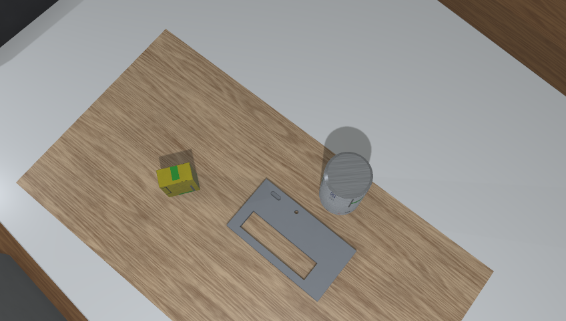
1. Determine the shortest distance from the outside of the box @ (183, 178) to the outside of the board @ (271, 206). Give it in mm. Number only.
71
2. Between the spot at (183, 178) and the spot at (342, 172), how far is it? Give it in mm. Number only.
232
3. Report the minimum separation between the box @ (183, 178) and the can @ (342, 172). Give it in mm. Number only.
188
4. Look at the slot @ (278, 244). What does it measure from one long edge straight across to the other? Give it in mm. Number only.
32
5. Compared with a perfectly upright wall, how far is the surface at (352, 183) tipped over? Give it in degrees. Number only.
90
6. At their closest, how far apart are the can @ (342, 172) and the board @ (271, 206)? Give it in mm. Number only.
22
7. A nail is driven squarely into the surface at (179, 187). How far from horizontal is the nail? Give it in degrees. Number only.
0
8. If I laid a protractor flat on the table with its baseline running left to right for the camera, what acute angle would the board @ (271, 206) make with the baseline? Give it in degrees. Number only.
39
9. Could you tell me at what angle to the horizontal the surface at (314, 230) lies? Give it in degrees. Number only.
0
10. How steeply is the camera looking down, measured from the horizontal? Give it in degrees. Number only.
73
